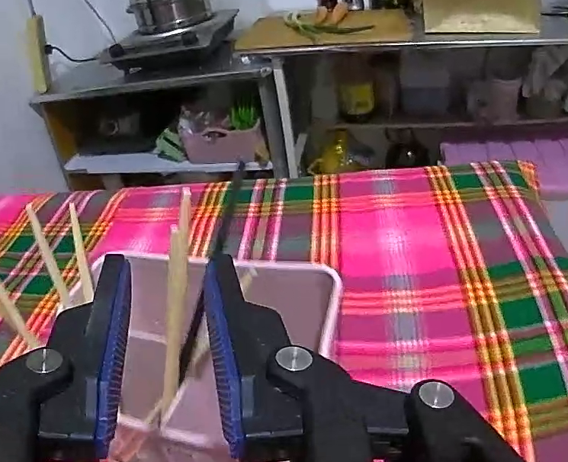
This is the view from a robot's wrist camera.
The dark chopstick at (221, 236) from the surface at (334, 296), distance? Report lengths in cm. 30.7 cm
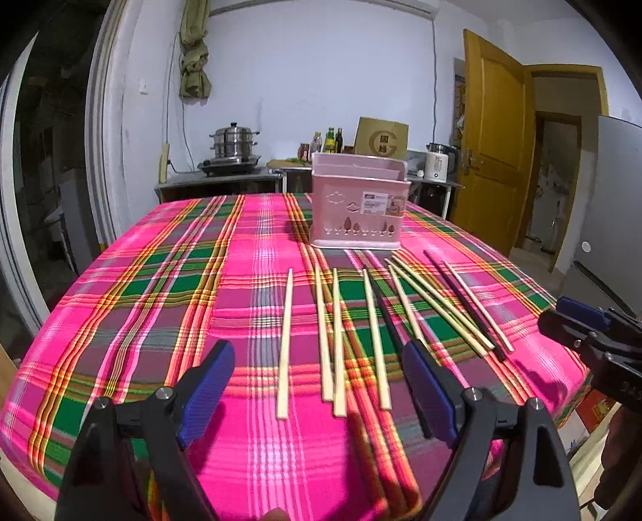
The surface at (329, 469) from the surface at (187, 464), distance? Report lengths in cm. 10.3 cm
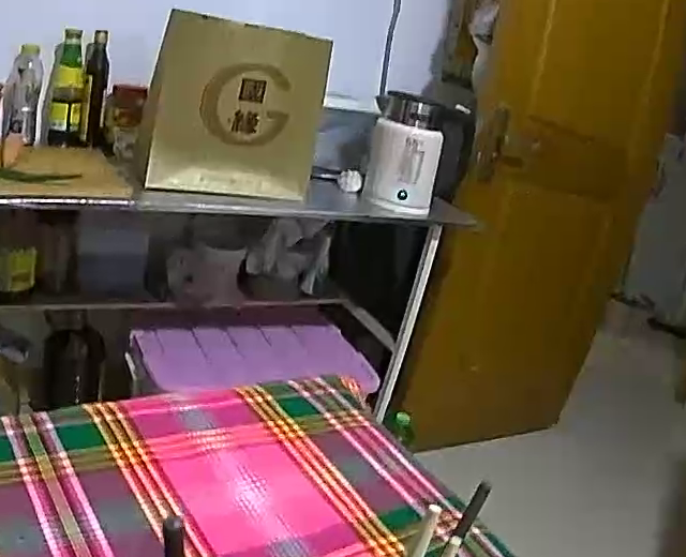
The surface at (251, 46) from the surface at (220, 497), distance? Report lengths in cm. 80.6 cm
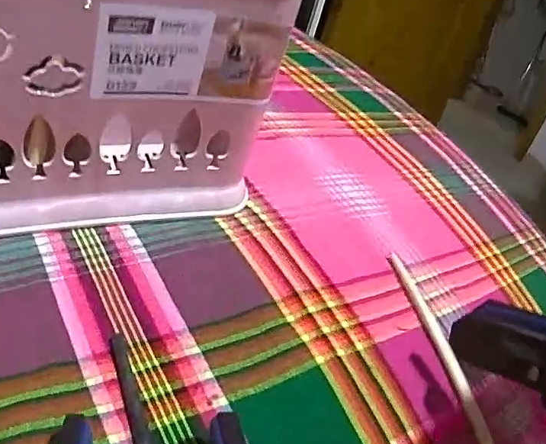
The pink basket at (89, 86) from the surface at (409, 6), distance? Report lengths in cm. 168.7 cm
